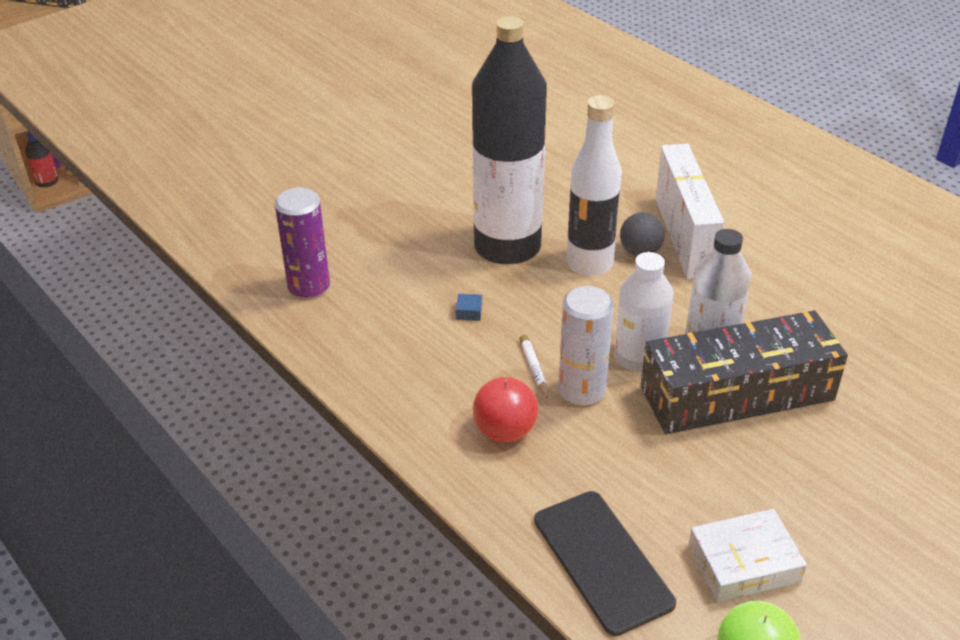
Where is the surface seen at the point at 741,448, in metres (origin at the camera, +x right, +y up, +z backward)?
(0.278, -0.136, -1.201)

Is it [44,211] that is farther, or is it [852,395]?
[44,211]

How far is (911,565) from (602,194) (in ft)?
1.747

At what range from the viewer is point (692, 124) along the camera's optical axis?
168.4 centimetres

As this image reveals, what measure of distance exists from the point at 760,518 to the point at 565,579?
7.82 inches

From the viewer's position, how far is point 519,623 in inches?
78.89

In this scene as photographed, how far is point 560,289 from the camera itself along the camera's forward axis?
1.400 metres

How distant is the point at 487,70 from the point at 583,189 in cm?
18.0

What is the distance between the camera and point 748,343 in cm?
122.0

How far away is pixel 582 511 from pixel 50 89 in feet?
3.777

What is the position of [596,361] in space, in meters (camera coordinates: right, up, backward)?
(0.124, -0.044, -1.204)

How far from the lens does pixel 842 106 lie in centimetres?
330.3

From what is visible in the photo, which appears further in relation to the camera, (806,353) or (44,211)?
(44,211)

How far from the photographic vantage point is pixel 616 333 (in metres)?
1.286

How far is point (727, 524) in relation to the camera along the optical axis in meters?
1.091

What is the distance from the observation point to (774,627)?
0.962 m
